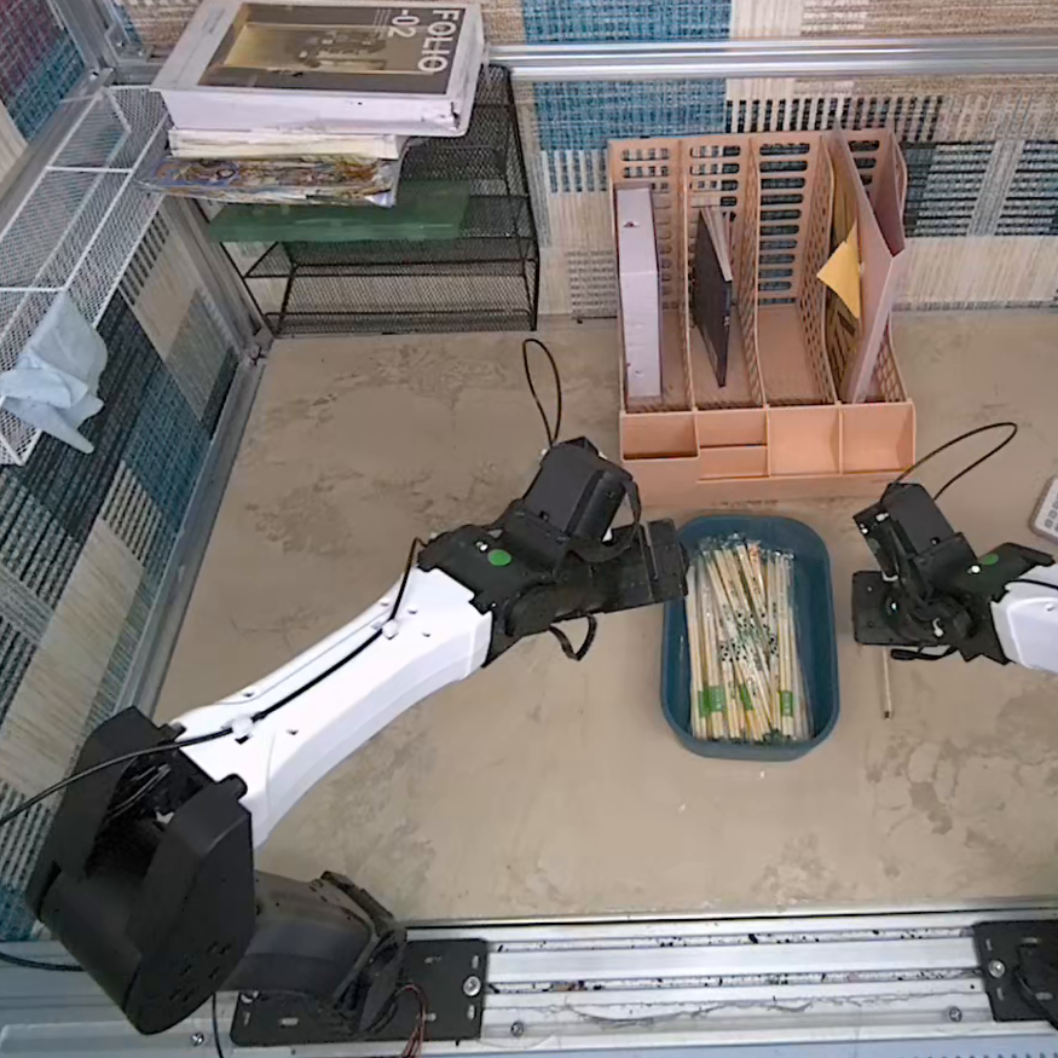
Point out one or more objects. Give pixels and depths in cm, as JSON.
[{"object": "black notebook in organizer", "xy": [711, 275], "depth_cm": 104.4}, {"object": "green folder on shelf", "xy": [420, 210], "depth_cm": 102.5}, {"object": "aluminium front rail", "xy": [900, 990], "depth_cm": 75.3}, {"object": "white box in organizer", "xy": [637, 256], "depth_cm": 100.6}, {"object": "yellow paper in organizer", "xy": [842, 272], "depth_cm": 90.8}, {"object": "black wire mesh shelf", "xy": [473, 281], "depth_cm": 122.7}]
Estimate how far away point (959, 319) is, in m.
1.249
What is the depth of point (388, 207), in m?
0.836
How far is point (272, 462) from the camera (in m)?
1.113
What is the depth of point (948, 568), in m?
0.723
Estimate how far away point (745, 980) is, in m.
0.769
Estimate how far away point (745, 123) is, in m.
1.058
